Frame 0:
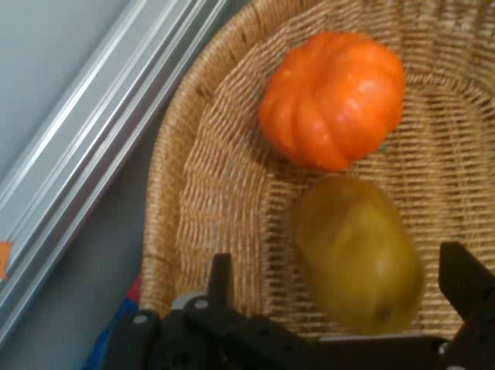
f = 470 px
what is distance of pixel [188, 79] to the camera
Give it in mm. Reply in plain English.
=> Roughly 265 mm from the viewpoint.
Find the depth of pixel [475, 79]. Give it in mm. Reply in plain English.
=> Somewhere near 296 mm.
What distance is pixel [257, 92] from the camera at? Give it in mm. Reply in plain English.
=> 298 mm from the camera.
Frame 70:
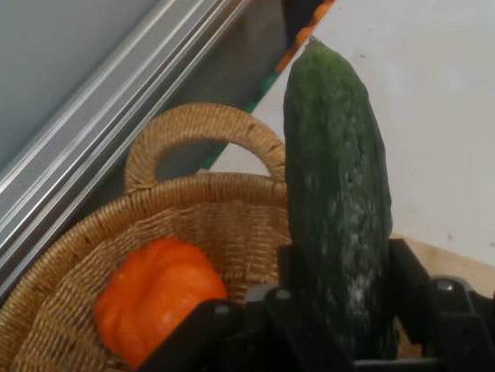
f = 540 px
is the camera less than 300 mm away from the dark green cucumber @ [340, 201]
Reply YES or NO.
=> YES
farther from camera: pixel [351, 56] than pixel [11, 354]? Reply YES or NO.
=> YES
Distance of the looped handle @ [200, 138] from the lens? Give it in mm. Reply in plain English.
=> It's about 336 mm away.
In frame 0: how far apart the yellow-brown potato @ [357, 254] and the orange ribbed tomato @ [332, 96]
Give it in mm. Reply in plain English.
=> ~81 mm
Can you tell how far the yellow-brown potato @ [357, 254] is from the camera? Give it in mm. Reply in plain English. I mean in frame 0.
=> The depth is 230 mm.
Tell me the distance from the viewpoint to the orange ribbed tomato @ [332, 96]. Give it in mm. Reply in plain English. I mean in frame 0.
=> It's 242 mm away.
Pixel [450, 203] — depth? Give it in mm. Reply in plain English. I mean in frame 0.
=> It's roughly 274 mm from the lens.
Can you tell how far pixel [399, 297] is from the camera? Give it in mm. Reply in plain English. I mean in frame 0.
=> Around 223 mm.
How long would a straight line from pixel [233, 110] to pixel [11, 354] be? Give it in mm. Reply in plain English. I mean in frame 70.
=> My estimate is 199 mm.
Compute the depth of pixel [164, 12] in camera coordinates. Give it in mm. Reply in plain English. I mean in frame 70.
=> That's 537 mm.
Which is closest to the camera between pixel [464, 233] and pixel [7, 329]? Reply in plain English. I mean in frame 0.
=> Pixel [464, 233] is nearer the lens.
